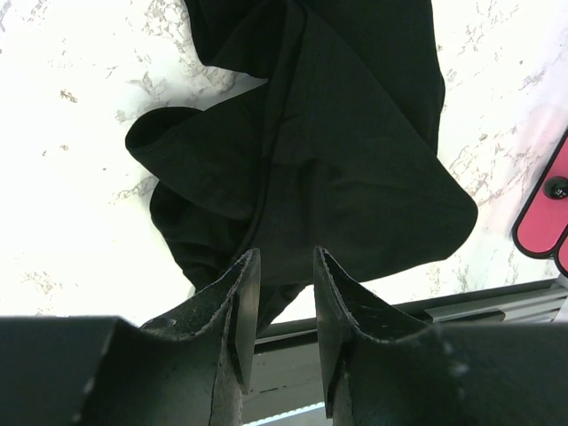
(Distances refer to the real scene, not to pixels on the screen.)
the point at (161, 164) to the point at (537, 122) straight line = 43.8 cm
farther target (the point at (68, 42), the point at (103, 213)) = the point at (103, 213)
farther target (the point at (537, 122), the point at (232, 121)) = the point at (537, 122)
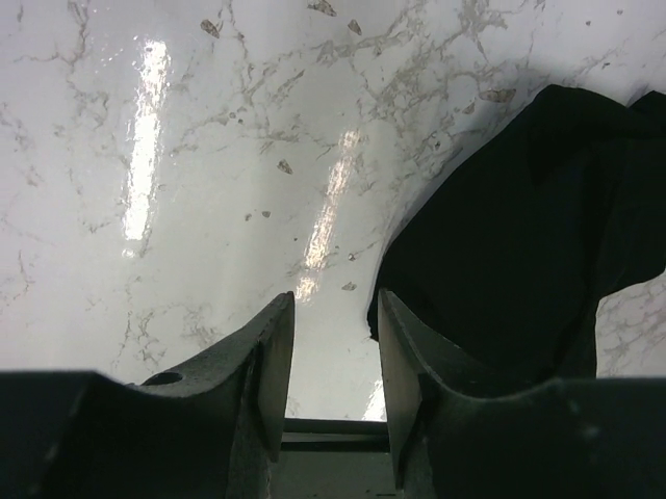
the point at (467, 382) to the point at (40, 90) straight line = 25.0 cm
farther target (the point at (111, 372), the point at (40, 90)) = the point at (111, 372)
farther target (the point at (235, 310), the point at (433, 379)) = the point at (235, 310)
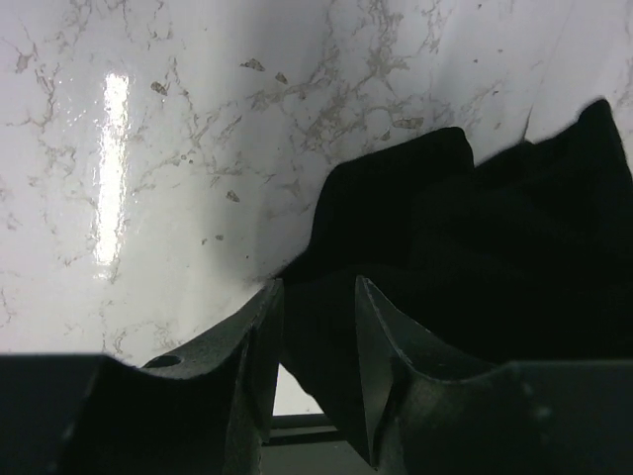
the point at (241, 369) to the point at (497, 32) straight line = 32.8 cm
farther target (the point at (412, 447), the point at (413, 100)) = the point at (413, 100)
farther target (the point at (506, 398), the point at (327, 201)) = the point at (327, 201)
